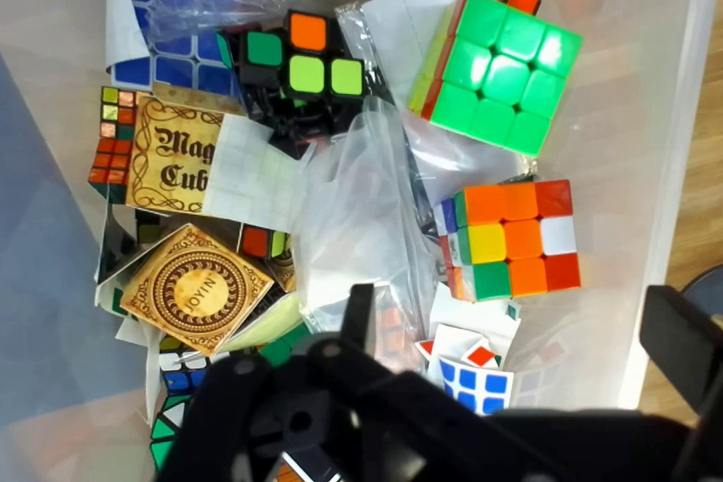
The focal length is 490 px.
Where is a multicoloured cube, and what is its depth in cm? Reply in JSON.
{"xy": [489, 86], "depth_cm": 21.2}
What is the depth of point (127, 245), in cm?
29.7
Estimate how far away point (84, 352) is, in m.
0.300
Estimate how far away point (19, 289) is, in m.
0.264
